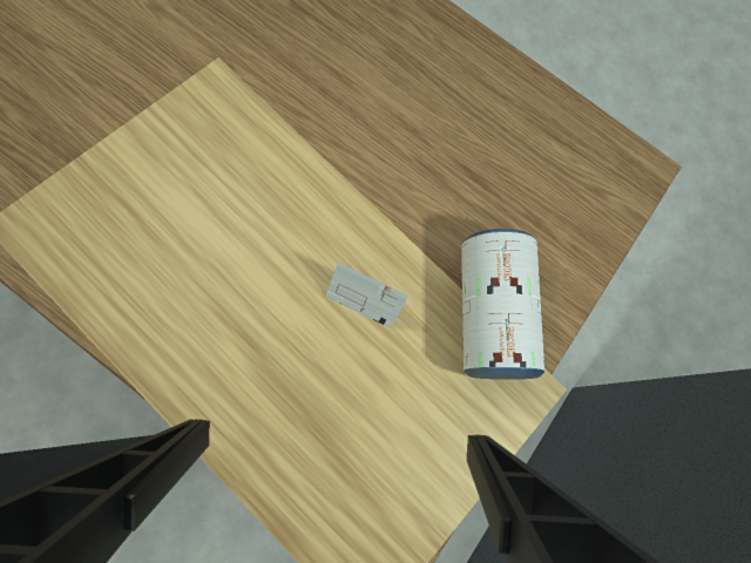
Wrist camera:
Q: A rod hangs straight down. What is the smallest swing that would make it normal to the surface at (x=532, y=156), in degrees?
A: ~0 deg
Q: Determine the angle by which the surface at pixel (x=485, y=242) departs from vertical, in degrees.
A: ~49 deg
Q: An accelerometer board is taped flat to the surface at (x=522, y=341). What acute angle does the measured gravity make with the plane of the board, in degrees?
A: ~82 deg
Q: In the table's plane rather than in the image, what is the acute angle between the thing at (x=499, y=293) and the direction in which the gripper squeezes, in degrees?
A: ~89 deg
